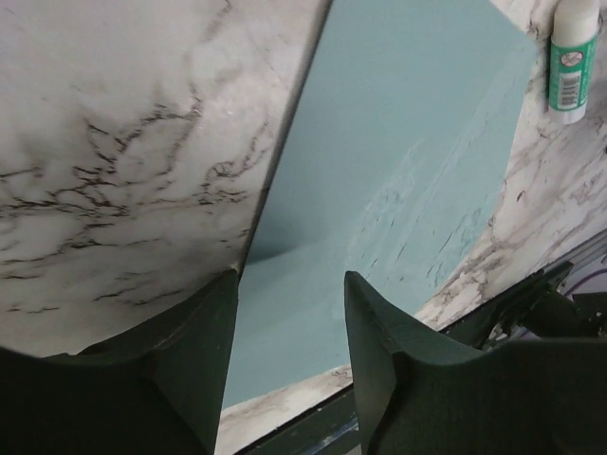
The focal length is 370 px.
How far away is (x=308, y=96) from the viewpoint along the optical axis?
126 mm

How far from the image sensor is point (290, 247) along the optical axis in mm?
163

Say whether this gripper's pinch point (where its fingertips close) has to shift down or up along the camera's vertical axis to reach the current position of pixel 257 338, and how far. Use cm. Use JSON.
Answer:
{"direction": "down", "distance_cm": 3.4}

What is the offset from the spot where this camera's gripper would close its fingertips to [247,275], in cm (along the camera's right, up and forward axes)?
(-1.8, 0.1, 0.7)

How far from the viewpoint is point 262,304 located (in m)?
0.173

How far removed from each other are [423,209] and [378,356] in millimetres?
148

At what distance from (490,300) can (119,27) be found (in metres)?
0.417

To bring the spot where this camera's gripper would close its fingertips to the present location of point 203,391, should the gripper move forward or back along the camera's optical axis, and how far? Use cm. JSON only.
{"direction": "back", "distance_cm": 5.0}

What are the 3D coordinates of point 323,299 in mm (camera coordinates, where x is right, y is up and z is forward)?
(9, -36, 201)

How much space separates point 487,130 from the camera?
0.681 ft

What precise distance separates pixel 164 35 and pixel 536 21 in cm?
18.0

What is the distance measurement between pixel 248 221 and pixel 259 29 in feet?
0.213

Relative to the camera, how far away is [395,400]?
2.59 inches

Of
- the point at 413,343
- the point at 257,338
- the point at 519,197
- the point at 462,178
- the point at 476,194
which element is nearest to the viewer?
the point at 413,343

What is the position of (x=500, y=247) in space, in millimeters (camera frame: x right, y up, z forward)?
(172, -14, 328)

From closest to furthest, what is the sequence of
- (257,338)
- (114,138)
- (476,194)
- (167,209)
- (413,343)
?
(413,343), (114,138), (167,209), (257,338), (476,194)

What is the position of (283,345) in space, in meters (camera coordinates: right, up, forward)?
(-0.013, -0.062, 0.203)

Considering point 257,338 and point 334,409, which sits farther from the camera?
point 334,409

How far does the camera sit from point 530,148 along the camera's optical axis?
25.4cm

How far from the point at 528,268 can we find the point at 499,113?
0.290 m

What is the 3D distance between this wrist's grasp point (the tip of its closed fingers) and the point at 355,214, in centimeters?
4.9

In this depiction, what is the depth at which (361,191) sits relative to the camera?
17.0 centimetres

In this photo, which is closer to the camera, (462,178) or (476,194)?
(462,178)

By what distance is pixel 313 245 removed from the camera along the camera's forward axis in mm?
171

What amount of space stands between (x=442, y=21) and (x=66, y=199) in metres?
0.145

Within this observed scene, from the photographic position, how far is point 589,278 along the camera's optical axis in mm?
675

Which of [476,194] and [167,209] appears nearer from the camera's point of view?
[167,209]
